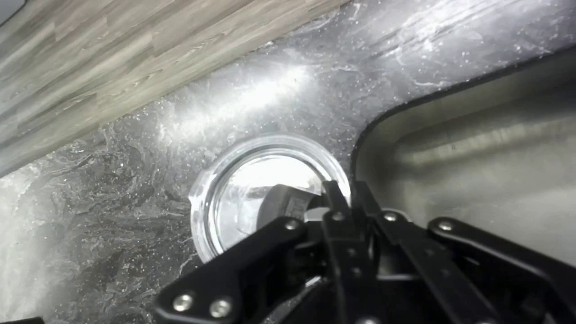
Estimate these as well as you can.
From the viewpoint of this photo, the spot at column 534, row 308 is 95 millimeters away.
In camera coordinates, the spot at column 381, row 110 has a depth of 214 millimeters.
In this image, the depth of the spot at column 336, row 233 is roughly 113 millimeters.
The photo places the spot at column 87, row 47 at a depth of 1716 millimeters.
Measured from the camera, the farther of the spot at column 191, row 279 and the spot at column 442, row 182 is the spot at column 442, row 182.
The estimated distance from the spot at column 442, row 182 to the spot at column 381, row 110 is 143 millimeters.
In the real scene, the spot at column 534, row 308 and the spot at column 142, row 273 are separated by 288 millimeters, point to point.
